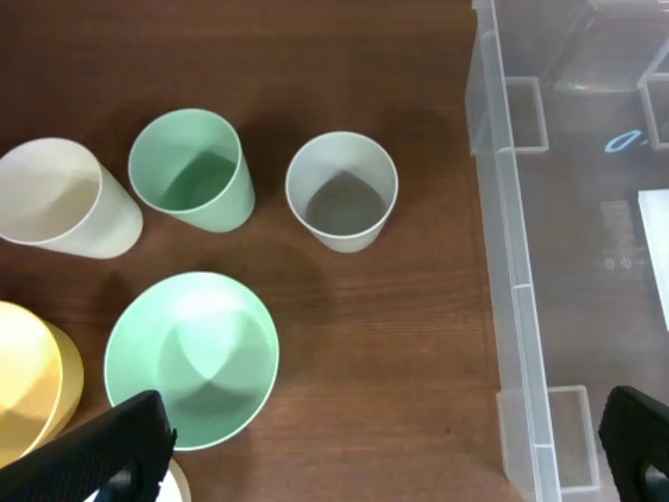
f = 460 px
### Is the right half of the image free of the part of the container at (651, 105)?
No

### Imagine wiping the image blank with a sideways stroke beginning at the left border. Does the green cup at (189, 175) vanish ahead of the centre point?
Yes

